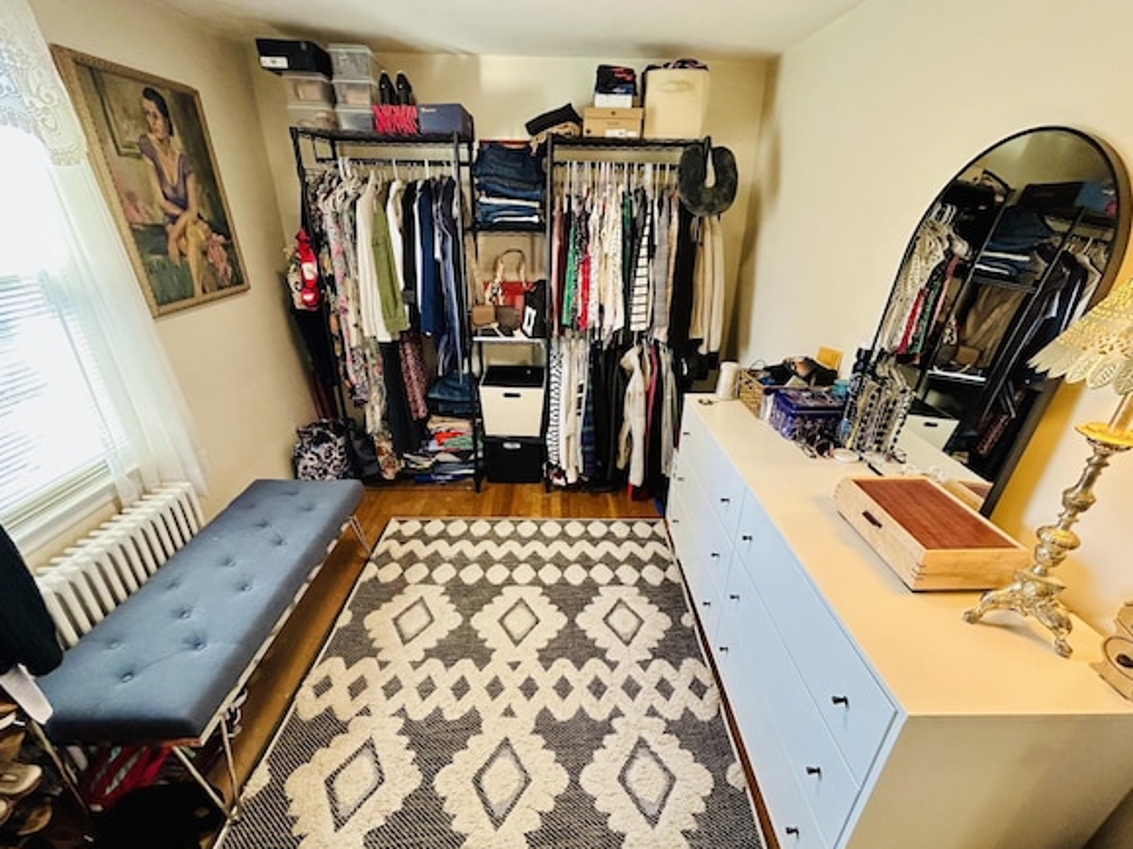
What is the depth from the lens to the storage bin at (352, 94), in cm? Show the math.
Opposite edges: (334, 94), (377, 94)
Real size across the line of sight ≈ 19.8 cm
Size in pixels = 377 − 334 = 43 px
Focal length ≈ 490 px
Distance = focal length × real size / size in pixels = 490 × 19.8 / 43 = 225.6 cm
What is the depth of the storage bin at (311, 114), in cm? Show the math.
Opposite edges: (287, 112), (335, 117)
Real size across the line of sight ≈ 22.7 cm
Size in pixels = √((335 − 287)² + (117 − 112)²) = 48 px
Distance = focal length × real size / size in pixels = 490 × 22.7 / 48 = 231.7 cm
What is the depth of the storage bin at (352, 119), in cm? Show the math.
Opposite edges: (336, 119), (373, 119)
Real size across the line of sight ≈ 17.0 cm
Size in pixels = 373 − 336 = 37 px
Distance = focal length × real size / size in pixels = 490 × 17.0 / 37 = 225.1 cm
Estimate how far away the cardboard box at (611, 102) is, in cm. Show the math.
Opposite edges: (592, 101), (634, 101)
Real size across the line of sight ≈ 19.5 cm
Size in pixels = 634 − 592 = 42 px
Distance = focal length × real size / size in pixels = 490 × 19.5 / 42 = 227.5 cm
